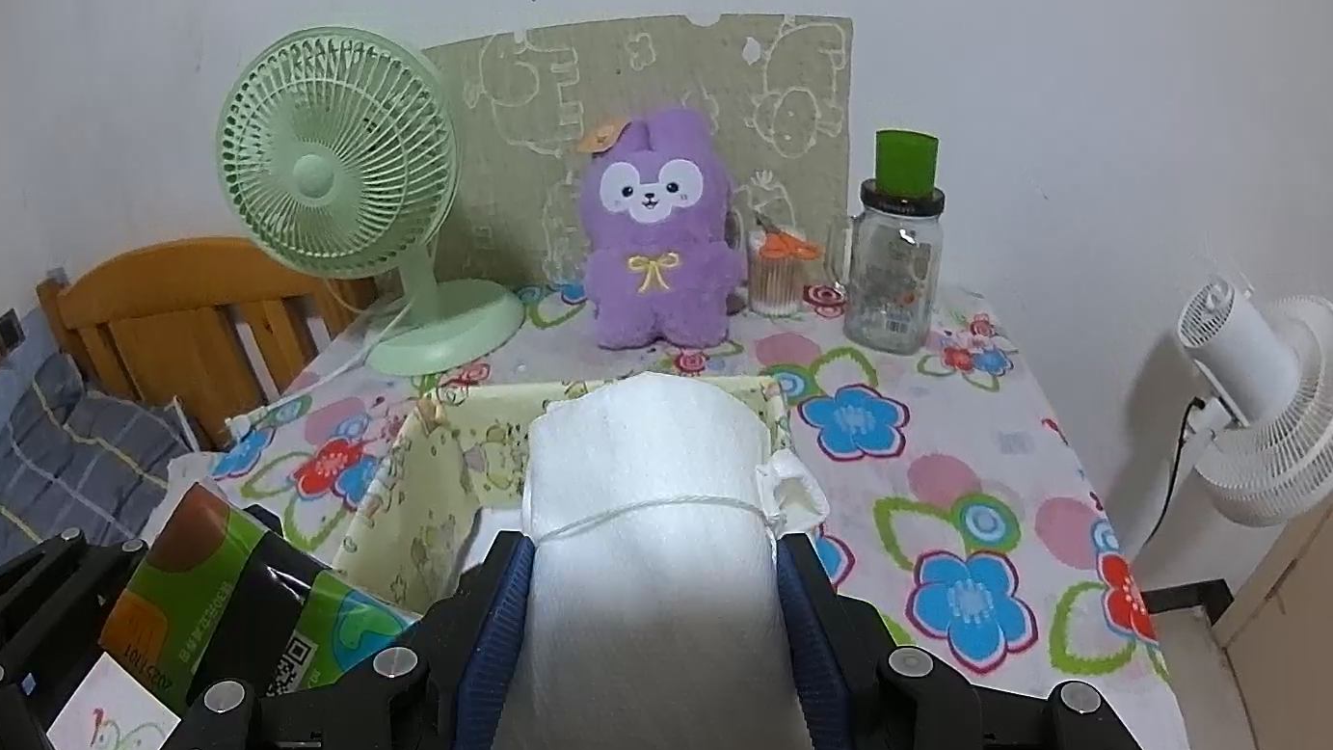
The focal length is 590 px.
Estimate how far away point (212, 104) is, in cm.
55.2
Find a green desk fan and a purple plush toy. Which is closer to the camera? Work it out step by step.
Green desk fan: at (337, 147), depth ≈ 36.1 cm
Purple plush toy: at (664, 269), depth ≈ 49.2 cm
Compare the depths: 36.1 < 49.2
Closer: green desk fan
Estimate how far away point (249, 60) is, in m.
0.52
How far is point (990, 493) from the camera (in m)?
0.35
